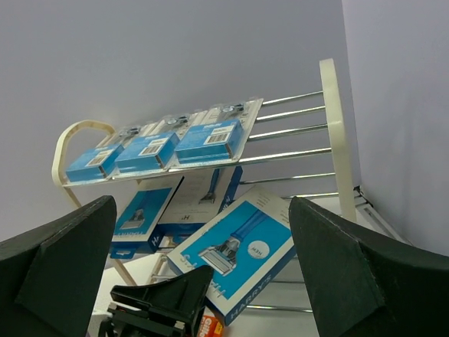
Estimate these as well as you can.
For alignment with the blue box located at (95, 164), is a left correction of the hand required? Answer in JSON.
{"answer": true}

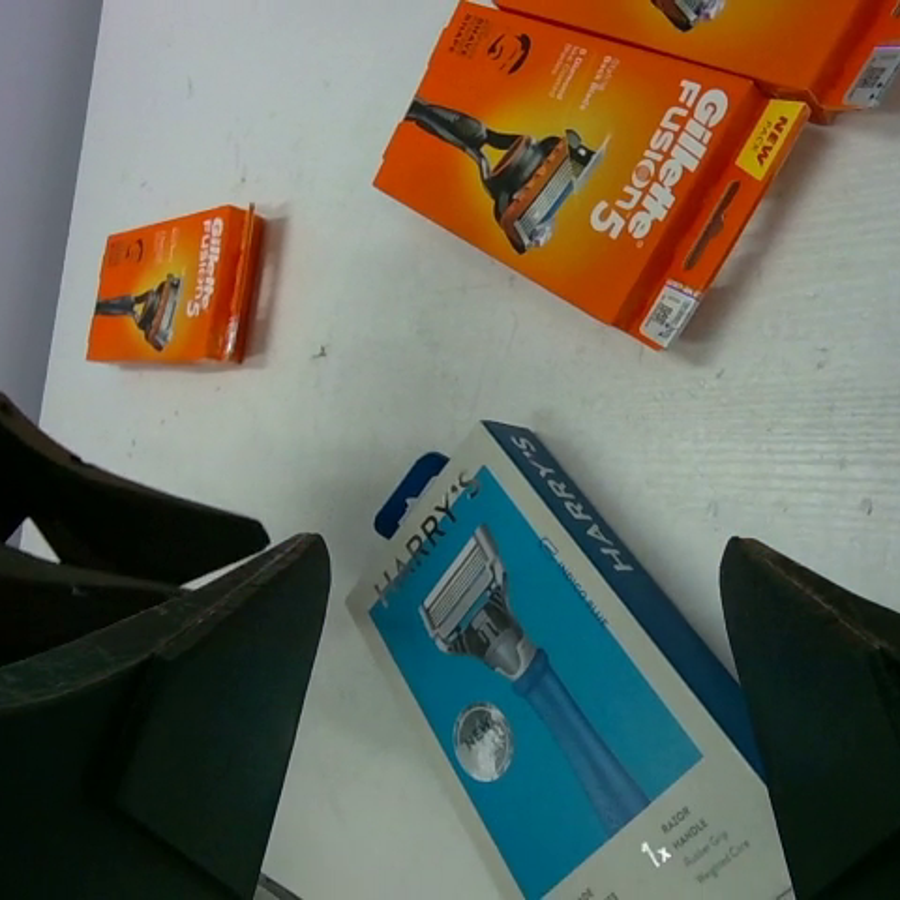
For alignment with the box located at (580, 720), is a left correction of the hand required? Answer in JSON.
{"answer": false}

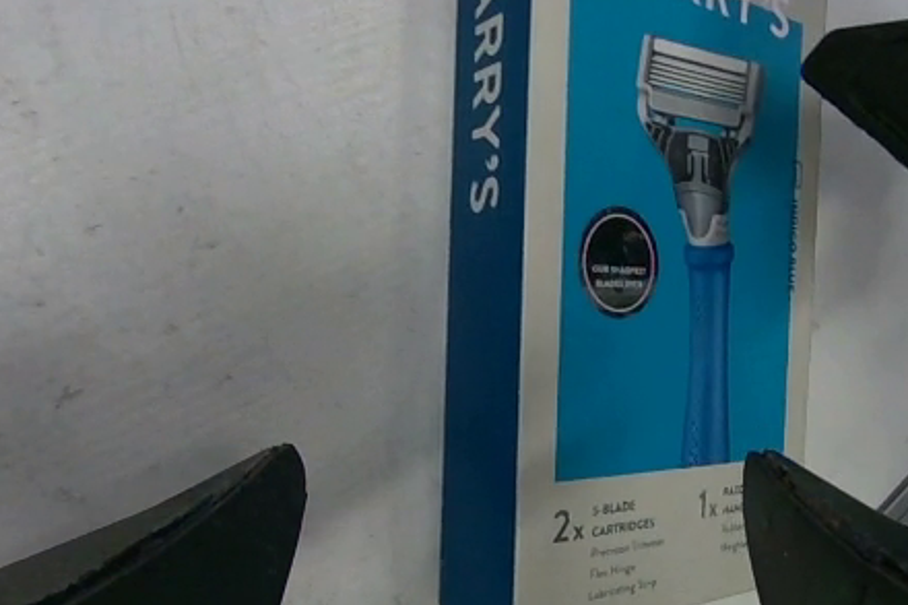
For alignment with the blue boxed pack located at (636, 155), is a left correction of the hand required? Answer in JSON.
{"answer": false}

